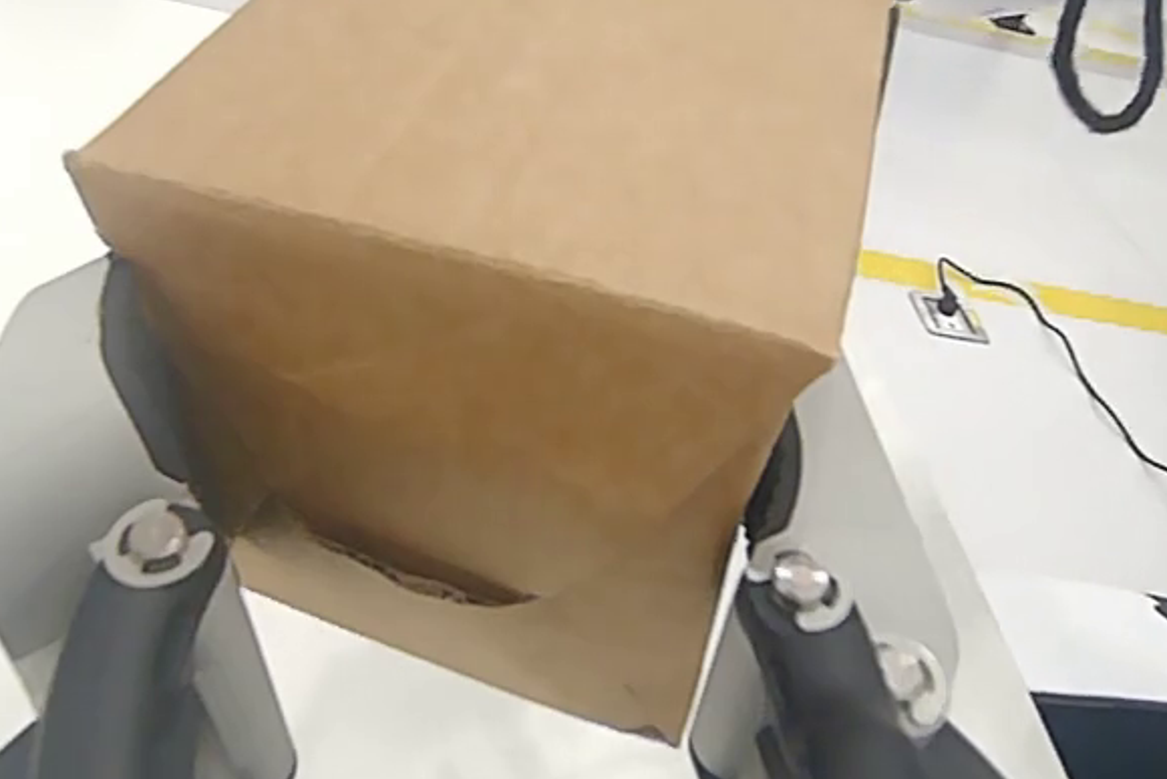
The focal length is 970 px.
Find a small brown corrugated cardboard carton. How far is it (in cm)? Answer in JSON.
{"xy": [491, 230], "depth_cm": 8.8}
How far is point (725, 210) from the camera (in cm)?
9.1
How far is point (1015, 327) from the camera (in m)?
1.76
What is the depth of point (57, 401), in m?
0.09
